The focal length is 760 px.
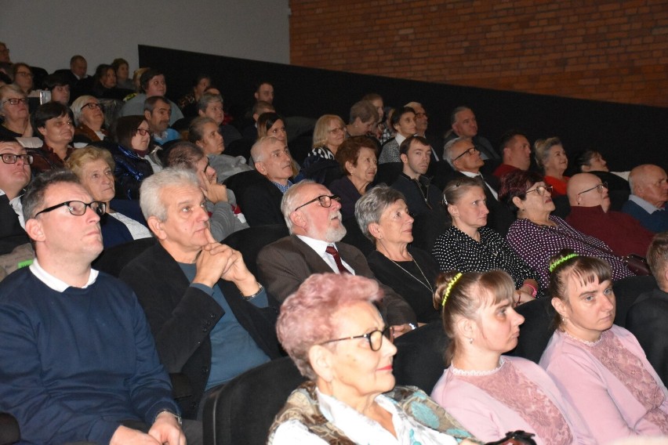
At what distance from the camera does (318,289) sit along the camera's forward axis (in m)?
1.80

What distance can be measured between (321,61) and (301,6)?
0.85m

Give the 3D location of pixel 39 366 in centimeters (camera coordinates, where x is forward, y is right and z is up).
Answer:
(200, -78, -38)

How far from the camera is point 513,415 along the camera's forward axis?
224cm

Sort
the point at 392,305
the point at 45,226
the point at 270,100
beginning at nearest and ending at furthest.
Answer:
the point at 45,226 < the point at 392,305 < the point at 270,100

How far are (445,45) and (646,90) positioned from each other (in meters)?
2.47

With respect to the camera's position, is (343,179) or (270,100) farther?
(270,100)

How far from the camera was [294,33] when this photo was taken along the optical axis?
10.7 meters

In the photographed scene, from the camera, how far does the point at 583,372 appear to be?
255cm

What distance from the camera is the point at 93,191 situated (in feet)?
12.0

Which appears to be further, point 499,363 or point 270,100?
point 270,100

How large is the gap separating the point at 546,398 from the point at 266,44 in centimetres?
878

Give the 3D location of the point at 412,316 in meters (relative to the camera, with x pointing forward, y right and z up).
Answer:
(3.20, 0.33, -0.40)

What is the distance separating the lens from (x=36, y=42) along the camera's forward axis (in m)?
8.26

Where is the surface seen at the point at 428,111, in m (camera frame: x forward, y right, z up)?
(8.38, 1.04, 1.22)

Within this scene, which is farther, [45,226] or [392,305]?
[392,305]

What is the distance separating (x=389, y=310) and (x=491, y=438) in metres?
1.09

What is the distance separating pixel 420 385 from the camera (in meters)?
2.34

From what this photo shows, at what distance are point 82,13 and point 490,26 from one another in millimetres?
4755

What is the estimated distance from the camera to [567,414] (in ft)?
7.77

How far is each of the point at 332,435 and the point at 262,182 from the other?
9.29 feet

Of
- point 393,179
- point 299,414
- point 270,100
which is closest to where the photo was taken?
point 299,414

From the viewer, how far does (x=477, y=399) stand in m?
2.22
